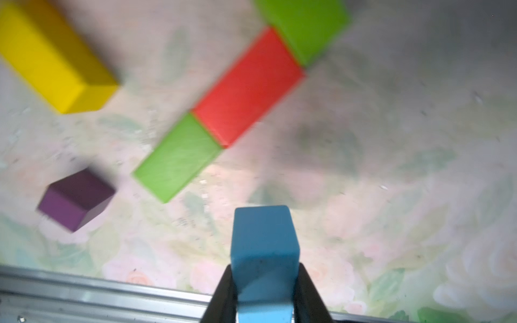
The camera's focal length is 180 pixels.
[request] 71 millimeters wide hole, the light-blue block at (264, 241) pass or not
[reply] Yes
[request] From this vantage point, how far off is the purple cube? Measure in millimeters. Use a full sentence.
[reply] The camera depth at the purple cube is 131 millimeters.
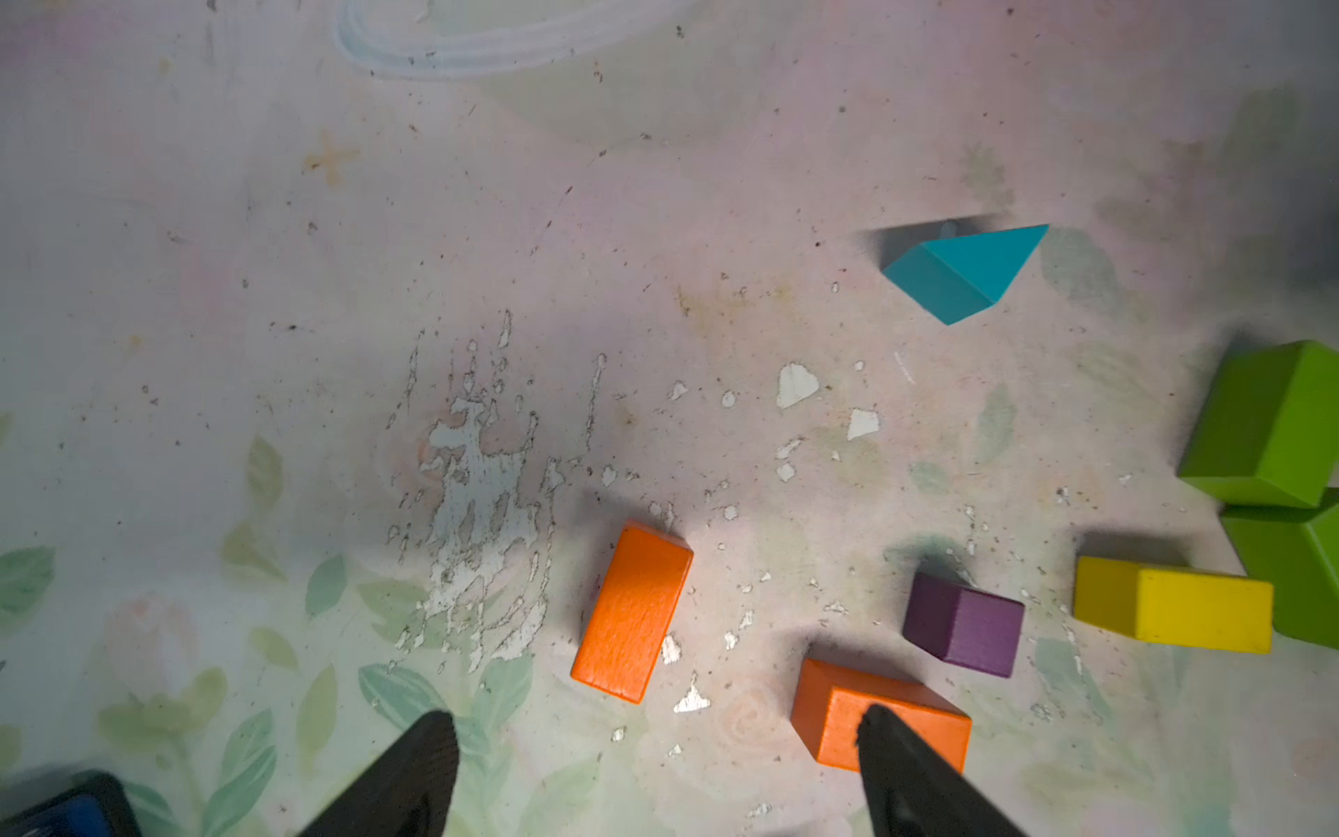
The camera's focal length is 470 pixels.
[request] 41 millimeters wide hole, the orange block at (653, 559) pass or not
[reply] Yes
[request] From this vantage point, how far off is the orange block at (653, 559)? Measure in millimeters. Use a full sentence.
[reply] The camera depth at the orange block at (653, 559) is 179 millimeters.
